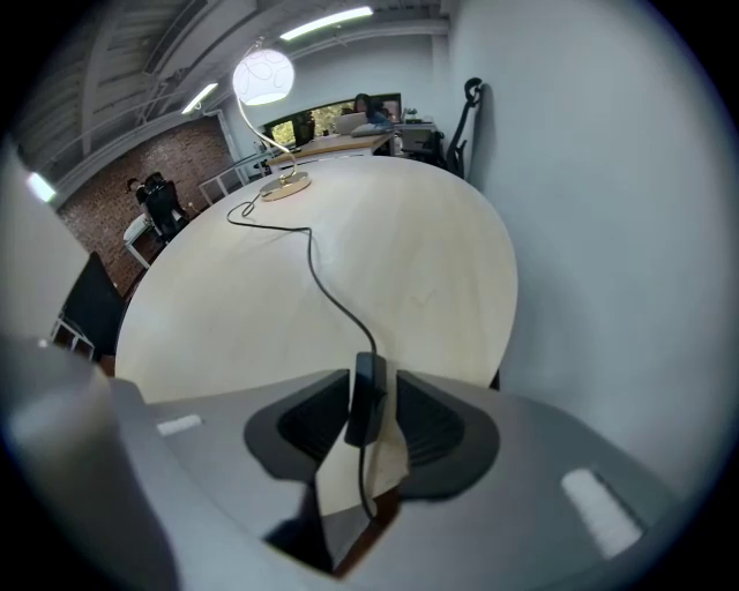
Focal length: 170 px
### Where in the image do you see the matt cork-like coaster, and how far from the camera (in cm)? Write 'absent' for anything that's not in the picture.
absent

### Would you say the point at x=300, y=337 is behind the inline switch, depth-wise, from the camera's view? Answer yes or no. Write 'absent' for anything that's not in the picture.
Yes

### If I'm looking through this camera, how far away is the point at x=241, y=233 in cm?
30.6 centimeters

